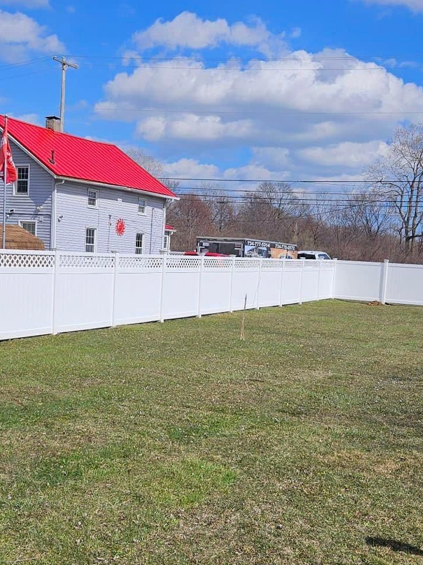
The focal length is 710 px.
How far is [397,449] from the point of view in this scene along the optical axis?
5662 millimetres

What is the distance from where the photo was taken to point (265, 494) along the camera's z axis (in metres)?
4.42

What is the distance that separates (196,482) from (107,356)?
5.41 metres

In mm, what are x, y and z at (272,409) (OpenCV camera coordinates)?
(591, 1237, 6841)

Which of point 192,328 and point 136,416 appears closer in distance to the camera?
point 136,416

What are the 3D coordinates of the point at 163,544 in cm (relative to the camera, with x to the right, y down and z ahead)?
(-25, 134, 358)

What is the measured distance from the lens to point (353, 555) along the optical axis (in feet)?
11.6

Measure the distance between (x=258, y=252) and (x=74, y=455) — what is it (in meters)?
32.4

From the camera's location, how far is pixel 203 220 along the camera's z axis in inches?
2331

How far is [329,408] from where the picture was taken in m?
7.04

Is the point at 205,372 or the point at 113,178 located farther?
the point at 113,178

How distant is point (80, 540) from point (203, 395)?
3.88 m

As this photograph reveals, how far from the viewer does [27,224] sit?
2648cm

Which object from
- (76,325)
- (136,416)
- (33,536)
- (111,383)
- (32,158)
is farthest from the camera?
(32,158)

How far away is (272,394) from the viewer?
7.65m

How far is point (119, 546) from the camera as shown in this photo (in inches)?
138

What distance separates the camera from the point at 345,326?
16134 millimetres

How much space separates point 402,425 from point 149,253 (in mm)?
26535

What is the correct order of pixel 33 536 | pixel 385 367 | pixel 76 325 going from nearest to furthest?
pixel 33 536
pixel 385 367
pixel 76 325

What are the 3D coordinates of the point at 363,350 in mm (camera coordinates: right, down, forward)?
(2507, 1140, 11768)

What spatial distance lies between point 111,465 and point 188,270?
11186 millimetres

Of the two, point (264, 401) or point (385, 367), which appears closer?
point (264, 401)

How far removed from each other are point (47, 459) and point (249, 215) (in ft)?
179
